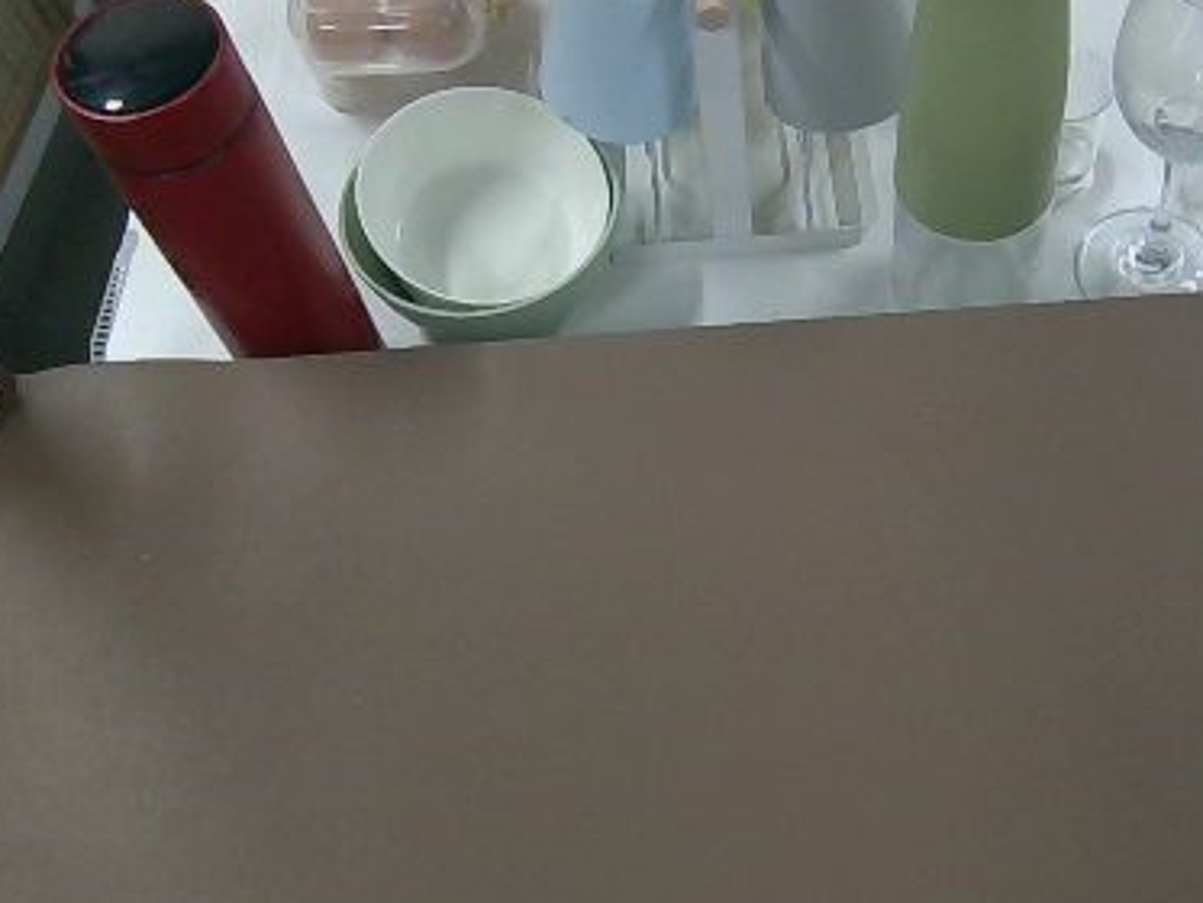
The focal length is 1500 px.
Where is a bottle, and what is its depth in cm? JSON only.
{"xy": [153, 79], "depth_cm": 54.2}
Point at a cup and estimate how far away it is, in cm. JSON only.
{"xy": [620, 46], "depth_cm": 64.9}
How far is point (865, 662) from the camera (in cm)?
54.9
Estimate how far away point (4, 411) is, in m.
0.612
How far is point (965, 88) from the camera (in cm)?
57.8
